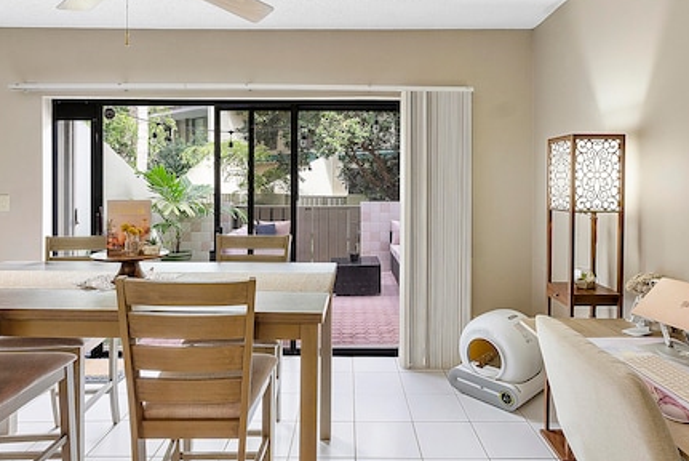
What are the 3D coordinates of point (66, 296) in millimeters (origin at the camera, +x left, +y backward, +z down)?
(1045, -2013, 244)

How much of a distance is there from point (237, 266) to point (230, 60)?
1.69 metres

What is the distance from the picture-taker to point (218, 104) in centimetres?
391

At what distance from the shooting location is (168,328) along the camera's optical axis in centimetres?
168

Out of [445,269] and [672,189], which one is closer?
[672,189]

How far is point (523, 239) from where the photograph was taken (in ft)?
12.4

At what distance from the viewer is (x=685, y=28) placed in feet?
6.51

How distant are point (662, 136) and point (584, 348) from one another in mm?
1331

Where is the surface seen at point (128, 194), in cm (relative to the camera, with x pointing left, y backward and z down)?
(170, -416, -29)

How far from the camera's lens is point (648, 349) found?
189 centimetres

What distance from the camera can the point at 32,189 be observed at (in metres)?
3.80

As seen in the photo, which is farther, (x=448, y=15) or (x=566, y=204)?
(x=448, y=15)

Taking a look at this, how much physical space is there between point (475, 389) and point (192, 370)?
2060 mm

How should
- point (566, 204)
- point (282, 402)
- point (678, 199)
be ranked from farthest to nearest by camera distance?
1. point (282, 402)
2. point (566, 204)
3. point (678, 199)

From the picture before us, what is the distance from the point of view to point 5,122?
3.76m

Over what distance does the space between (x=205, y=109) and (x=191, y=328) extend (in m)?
2.66

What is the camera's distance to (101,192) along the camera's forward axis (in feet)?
13.3

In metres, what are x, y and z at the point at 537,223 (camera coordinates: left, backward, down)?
(-1.36, -3.65, -0.06)

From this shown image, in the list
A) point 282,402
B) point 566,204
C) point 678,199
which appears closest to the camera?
point 678,199

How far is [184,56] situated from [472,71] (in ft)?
6.85

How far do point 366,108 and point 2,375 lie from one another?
284 centimetres

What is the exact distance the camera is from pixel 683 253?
2.09m
